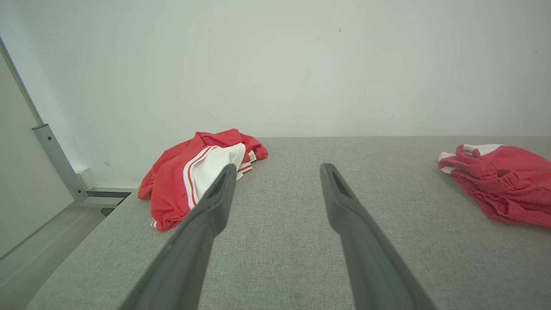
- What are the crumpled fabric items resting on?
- A flat grey surface
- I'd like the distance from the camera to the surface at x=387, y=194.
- Roughly 30.1 cm from the viewpoint.
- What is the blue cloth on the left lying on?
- The cloth is red and white, and it's on a grey surface.
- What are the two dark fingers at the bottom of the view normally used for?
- Gripping and picking things up
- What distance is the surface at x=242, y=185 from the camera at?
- I'd say 34.3 cm.
